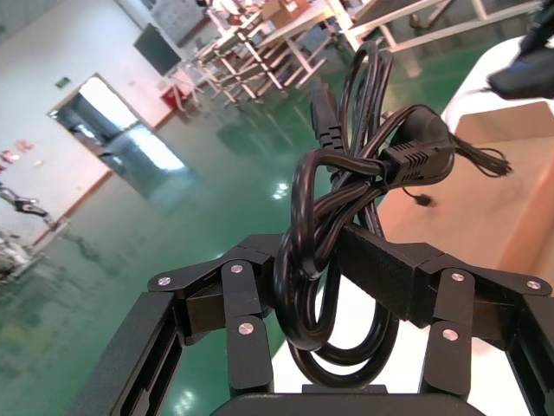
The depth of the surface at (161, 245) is 3.33 m.
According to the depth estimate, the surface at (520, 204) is 0.41 m from the camera.
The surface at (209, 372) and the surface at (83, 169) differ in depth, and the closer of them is the surface at (209, 372).
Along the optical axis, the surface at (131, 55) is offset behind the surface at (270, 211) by 3.40 m.
